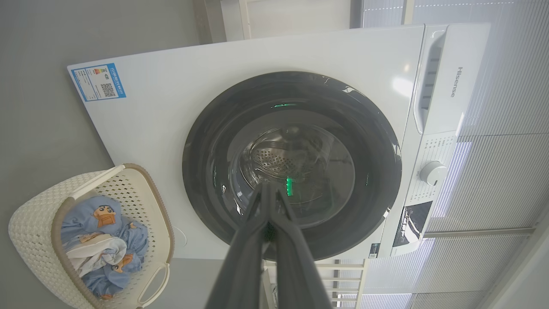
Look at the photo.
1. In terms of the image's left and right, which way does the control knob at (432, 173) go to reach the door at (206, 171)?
left
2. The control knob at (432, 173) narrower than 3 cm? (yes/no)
No.
